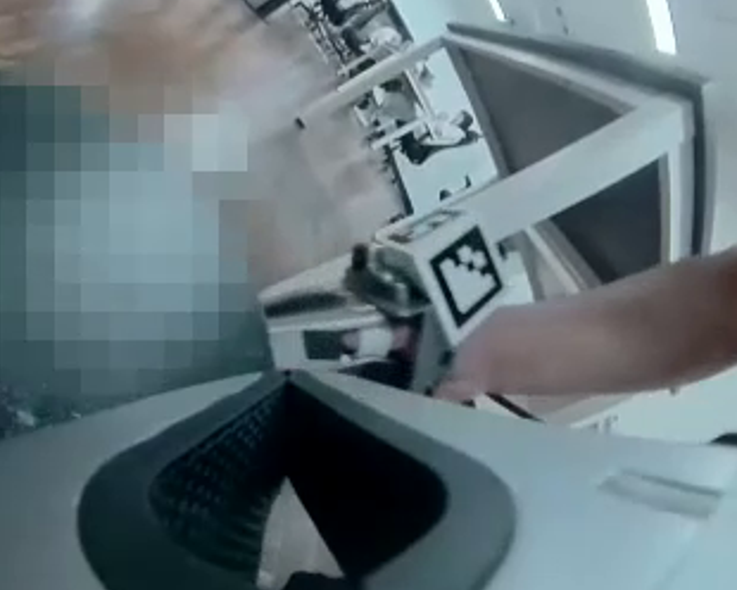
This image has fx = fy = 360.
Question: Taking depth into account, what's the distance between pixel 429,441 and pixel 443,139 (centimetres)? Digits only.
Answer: 346.8

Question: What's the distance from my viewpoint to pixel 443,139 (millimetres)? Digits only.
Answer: 3150

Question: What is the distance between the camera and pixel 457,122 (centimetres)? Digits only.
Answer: 315.8

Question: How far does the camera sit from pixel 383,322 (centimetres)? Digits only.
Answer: 22.4

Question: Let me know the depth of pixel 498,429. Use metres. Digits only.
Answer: 0.084

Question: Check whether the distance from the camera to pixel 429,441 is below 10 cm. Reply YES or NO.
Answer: YES

